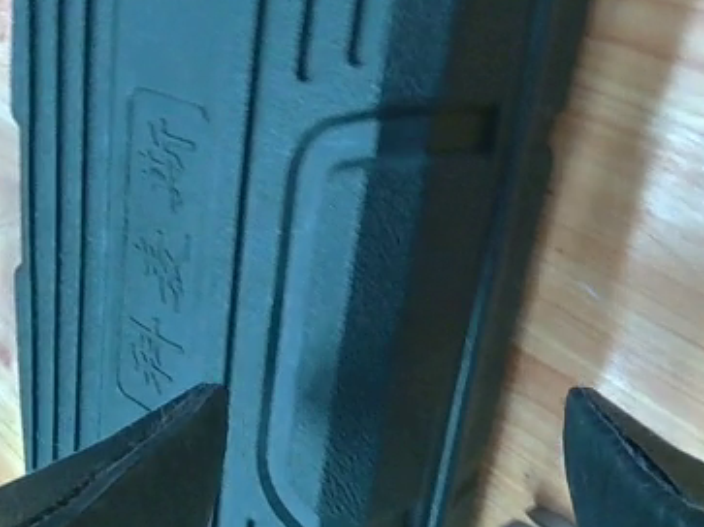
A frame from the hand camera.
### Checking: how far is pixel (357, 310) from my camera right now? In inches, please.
5.9

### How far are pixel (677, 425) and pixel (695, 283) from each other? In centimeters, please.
3.5

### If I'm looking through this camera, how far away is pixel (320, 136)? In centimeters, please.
14.7

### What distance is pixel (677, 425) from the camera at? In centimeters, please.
17.3

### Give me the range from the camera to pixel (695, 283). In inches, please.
6.6

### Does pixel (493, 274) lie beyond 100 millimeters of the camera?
yes

